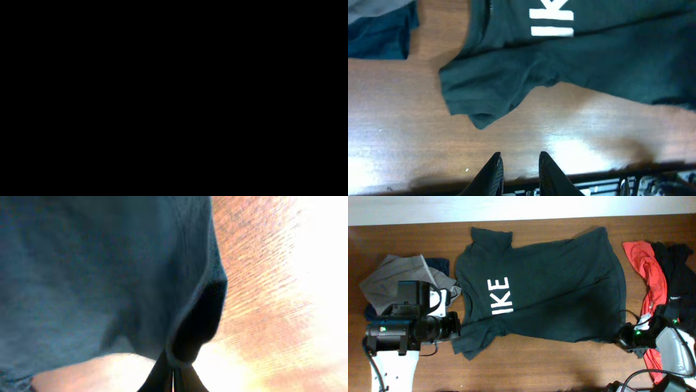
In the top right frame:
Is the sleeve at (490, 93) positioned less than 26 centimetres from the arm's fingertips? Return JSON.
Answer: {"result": true}
